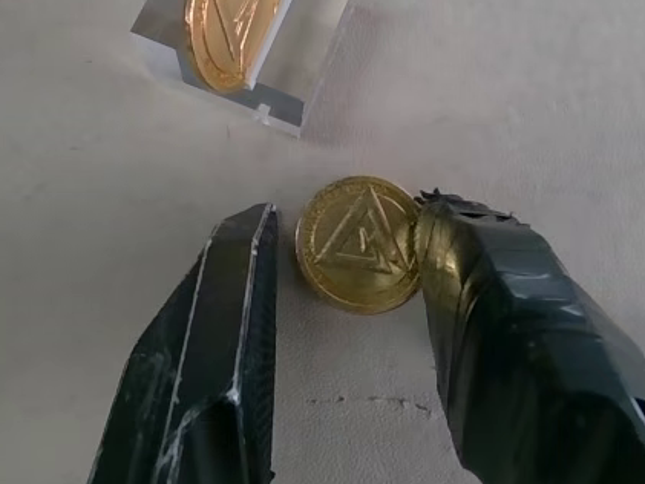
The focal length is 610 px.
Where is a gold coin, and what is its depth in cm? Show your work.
Pixel: (356, 255)
Edge pixels: (356, 176), (356, 311)
Apparent span = 311 - 176 = 135 px
Real span ≈ 2.2 cm
Distance = focal length × real span / apparent span = 610 × 2.2 / 135 = 9.9 cm
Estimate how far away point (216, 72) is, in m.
0.090
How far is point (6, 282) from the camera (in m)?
0.100
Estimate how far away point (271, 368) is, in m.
0.086
